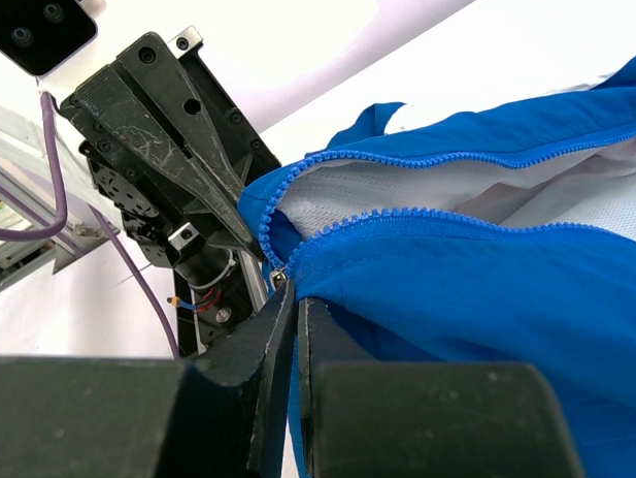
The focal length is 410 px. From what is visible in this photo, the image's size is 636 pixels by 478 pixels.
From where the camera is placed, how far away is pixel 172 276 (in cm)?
55.5

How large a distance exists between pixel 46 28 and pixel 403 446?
0.793ft

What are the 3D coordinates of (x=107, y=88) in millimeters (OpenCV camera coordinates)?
(-98, -70, 188)

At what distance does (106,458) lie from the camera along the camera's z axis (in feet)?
0.095

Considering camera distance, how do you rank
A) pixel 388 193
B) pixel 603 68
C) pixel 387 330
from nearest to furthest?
pixel 387 330, pixel 388 193, pixel 603 68

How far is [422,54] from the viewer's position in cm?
65.4

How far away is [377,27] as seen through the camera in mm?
701

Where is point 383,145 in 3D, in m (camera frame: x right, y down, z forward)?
(0.030, -0.042, 0.183)

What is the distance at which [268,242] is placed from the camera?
6.01 inches

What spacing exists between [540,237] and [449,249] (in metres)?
0.046

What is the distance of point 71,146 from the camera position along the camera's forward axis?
1.095ft

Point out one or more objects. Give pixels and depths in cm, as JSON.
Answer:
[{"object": "slider", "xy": [279, 276], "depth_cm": 14.4}]

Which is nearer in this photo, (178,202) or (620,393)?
(620,393)

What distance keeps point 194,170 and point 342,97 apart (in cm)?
54.3

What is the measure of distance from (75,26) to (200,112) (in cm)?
8.0

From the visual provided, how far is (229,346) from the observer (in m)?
0.086

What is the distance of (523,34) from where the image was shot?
22.21 inches

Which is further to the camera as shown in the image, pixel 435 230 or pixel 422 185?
pixel 422 185
